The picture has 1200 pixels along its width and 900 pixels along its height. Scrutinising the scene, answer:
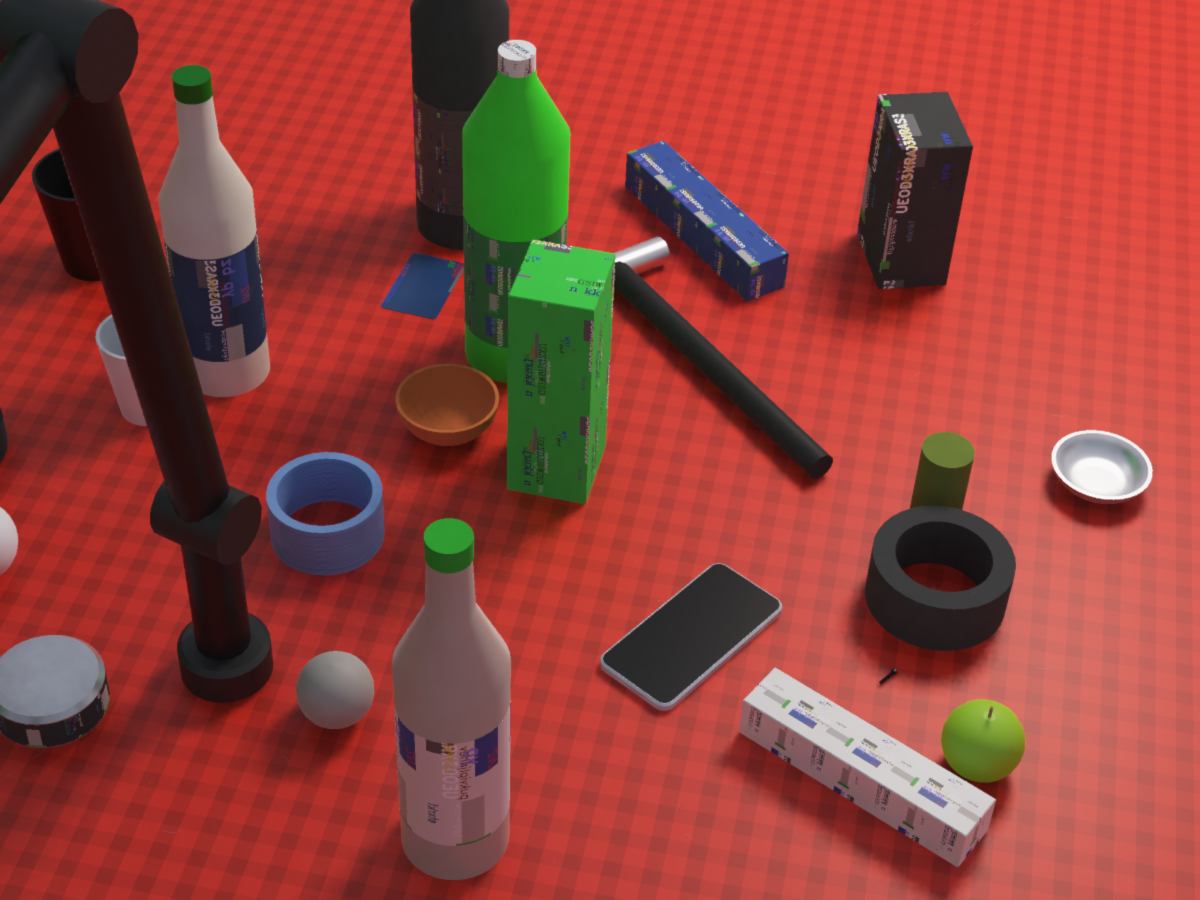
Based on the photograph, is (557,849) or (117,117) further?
(557,849)

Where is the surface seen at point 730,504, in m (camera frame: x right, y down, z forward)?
(0.108, 0.045, 1.675)

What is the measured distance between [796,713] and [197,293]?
608 mm

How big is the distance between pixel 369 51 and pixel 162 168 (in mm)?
289

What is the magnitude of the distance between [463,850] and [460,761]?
0.097 m

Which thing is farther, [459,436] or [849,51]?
[849,51]

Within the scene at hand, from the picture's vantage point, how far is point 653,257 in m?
1.882

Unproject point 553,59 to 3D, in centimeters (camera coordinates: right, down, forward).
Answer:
(-5.0, -41.6, 215.8)

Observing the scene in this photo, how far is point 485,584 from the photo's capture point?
5.249ft

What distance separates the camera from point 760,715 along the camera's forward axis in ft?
4.827

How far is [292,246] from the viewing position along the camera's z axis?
190.6 centimetres

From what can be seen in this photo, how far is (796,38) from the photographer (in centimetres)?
220.6

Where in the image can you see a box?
(867, 766)

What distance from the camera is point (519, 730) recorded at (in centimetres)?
149.4

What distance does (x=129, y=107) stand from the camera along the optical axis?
6.771 feet

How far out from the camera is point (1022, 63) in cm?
218.5

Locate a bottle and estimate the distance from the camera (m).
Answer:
[508, 197], 1.639 m

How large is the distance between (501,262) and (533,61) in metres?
0.178

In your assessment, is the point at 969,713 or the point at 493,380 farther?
the point at 493,380
